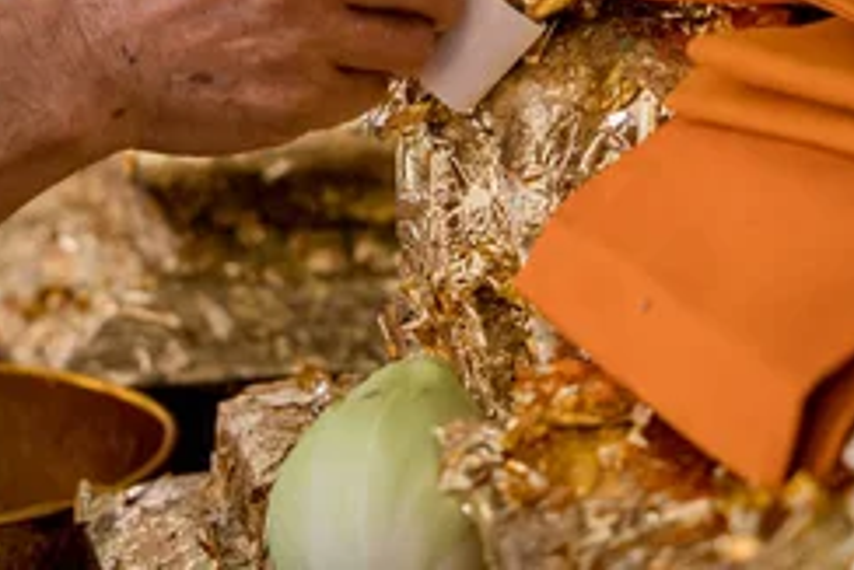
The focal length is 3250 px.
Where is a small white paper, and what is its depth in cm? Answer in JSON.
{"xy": [477, 47], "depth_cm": 118.1}
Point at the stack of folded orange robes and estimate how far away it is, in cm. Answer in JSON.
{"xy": [834, 110], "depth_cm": 104.8}
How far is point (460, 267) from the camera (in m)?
1.175
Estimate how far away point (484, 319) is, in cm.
116.1
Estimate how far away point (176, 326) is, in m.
1.588
